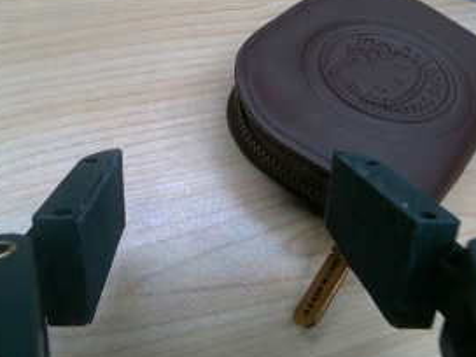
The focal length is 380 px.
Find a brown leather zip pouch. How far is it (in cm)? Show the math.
Position in the image: (370, 81)
Edge pixels: (262, 29), (464, 167)
Apparent size = √((464 - 262)² + (167 - 29)²) = 245 px
True size ≈ 8.6 cm
Distance from the camera = focal length × true size / apparent size = 380 × 8.6 / 245 = 13.3 cm
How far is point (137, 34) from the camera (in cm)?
18.1
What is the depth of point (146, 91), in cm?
16.1
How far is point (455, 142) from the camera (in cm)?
12.5
